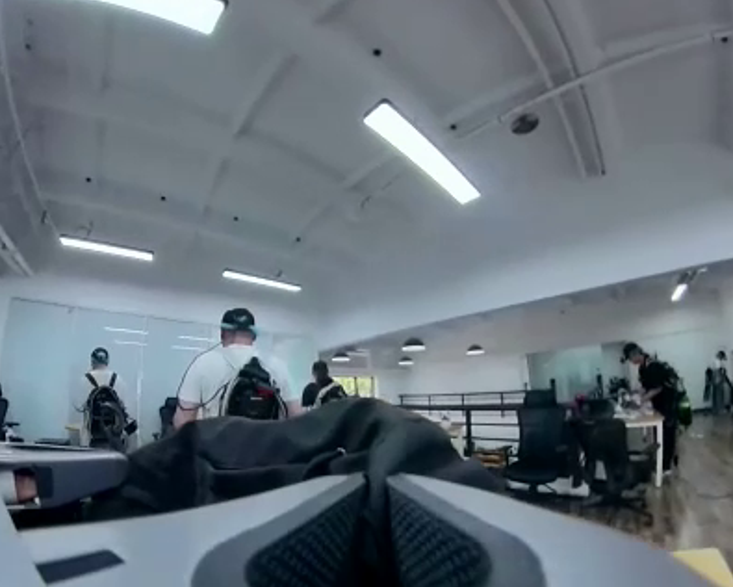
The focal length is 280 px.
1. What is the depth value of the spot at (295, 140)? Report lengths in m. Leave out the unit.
2.77
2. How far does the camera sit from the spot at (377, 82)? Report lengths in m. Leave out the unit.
2.13
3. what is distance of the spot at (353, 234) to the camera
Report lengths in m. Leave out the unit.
4.54
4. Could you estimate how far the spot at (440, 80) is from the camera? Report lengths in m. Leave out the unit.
2.05
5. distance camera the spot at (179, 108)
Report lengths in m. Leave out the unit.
2.23
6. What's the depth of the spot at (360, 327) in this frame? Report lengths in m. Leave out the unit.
4.78
